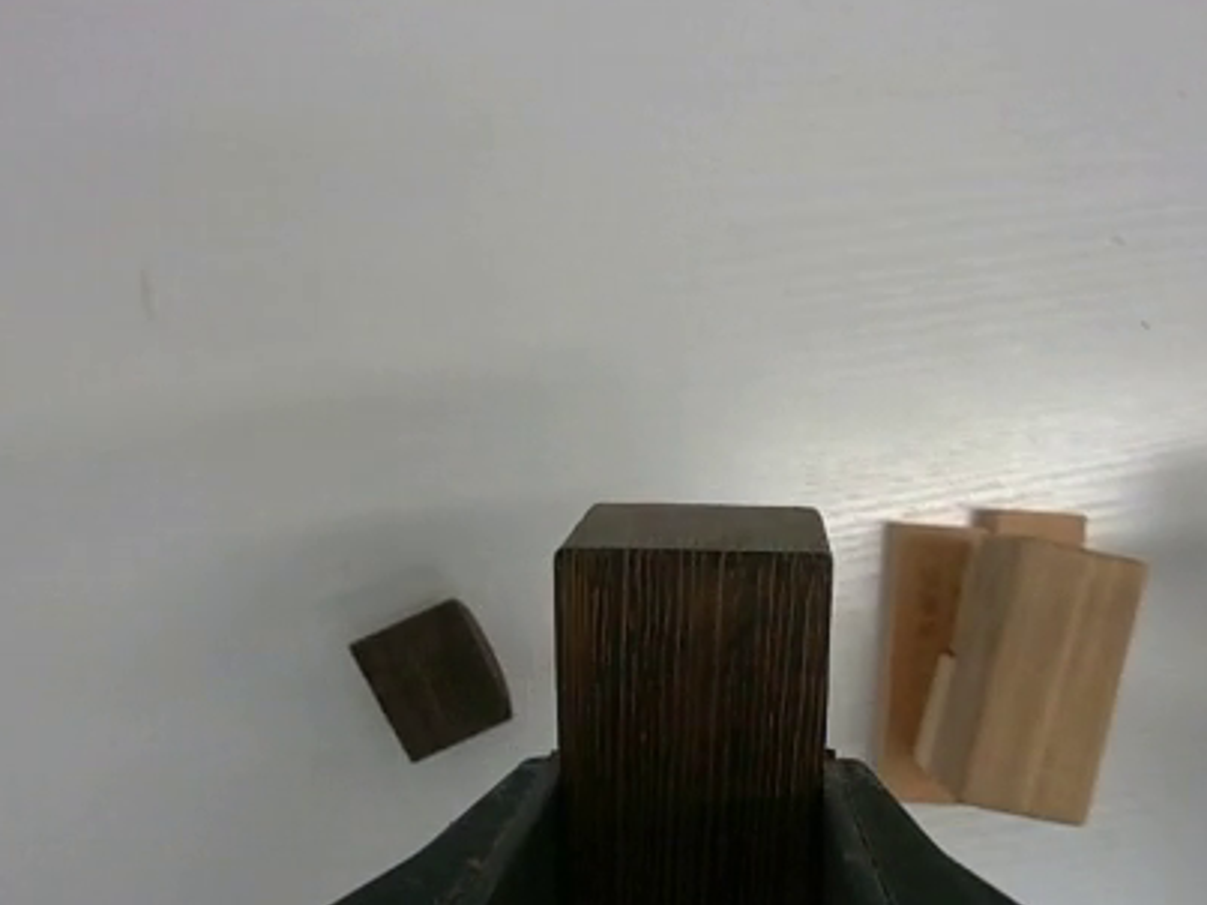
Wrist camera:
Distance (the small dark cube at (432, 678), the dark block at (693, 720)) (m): 0.185
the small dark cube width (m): 0.032
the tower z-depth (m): 0.255
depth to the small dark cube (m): 0.300
